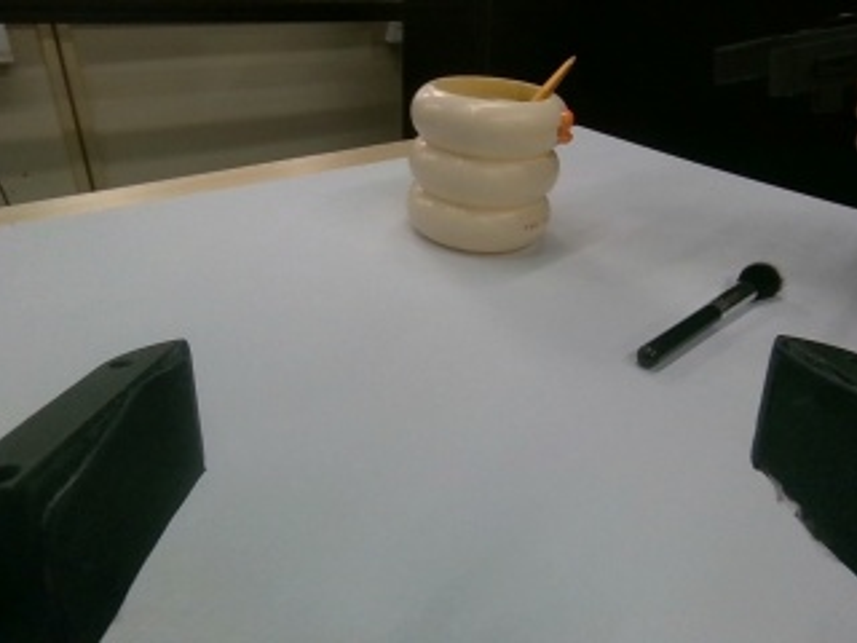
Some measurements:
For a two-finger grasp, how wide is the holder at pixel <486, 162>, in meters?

0.094m

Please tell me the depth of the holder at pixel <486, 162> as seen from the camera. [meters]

0.361m

